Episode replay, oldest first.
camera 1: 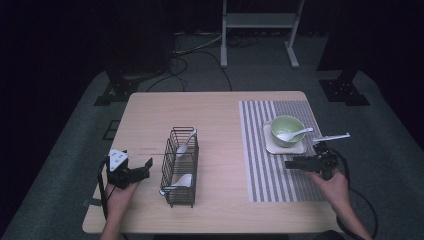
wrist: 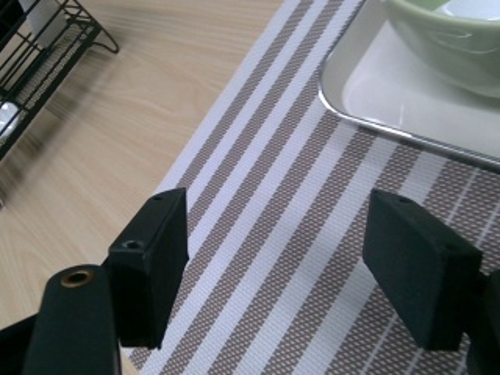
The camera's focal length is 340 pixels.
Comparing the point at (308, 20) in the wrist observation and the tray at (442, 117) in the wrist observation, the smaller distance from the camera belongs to the tray at (442, 117) in the wrist observation.
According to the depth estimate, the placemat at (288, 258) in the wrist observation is 167 millimeters from the camera.
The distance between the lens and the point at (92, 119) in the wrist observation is 309 millimeters.
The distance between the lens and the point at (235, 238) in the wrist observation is 186 millimeters.
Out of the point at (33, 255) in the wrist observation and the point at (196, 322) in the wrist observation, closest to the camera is the point at (196, 322) in the wrist observation.
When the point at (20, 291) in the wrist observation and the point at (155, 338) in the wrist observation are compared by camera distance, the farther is the point at (20, 291) in the wrist observation.
